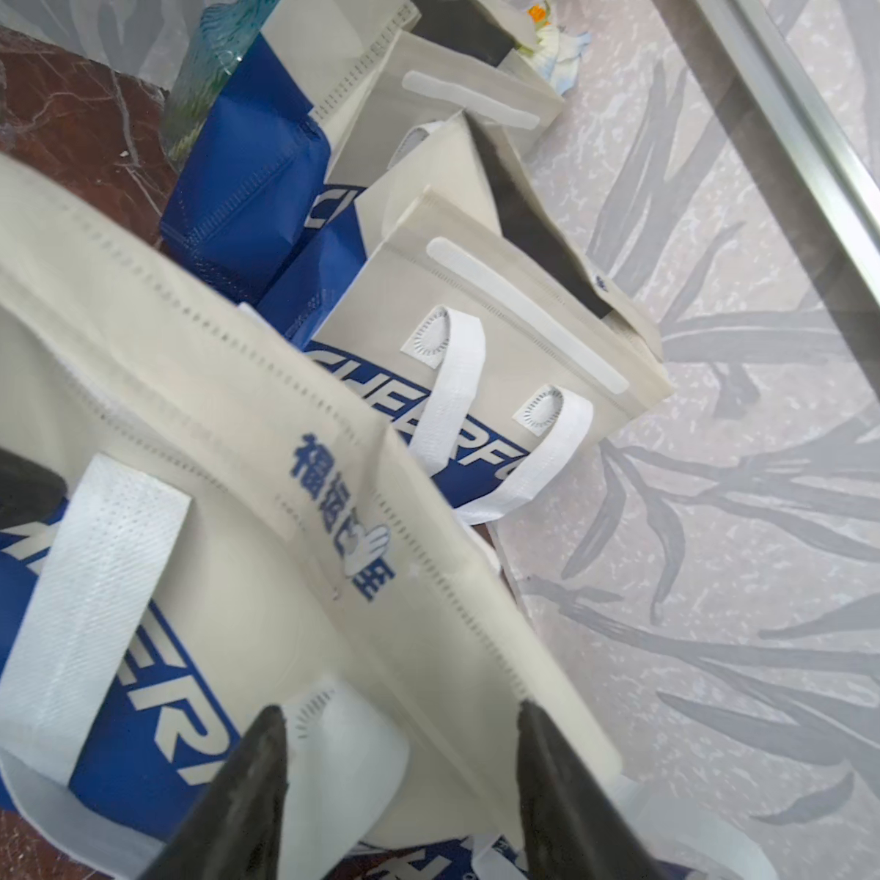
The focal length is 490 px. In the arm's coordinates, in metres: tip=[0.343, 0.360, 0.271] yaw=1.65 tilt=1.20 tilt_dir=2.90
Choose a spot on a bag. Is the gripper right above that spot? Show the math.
Bag: pixel (559, 371)
Spot straight below the gripper: (203, 762)
Offset right in the image ≈ 0.131 m
Offset up in the image ≈ 0.181 m
Image right, in the arm's axes = (cos(yaw), sin(yaw)) = (cos(1.65), sin(1.65)) = (-0.079, 0.997)
Image up, in the arm's axes = (-sin(yaw), cos(yaw)) = (-0.997, -0.079)
Move = offset right × image right + offset up × image up = 0.131 × (-0.079, 0.997) + 0.181 × (-0.997, -0.079) = (-0.191, 0.116) m
Target = tip + move = (0.343, 0.360) + (-0.191, 0.116) = (0.152, 0.476) m
Distance to move = √((-0.191)² + 0.116²) = 0.223 m
Lined up (within 0.02 m)? 0.223 ≥ 0.02, so no
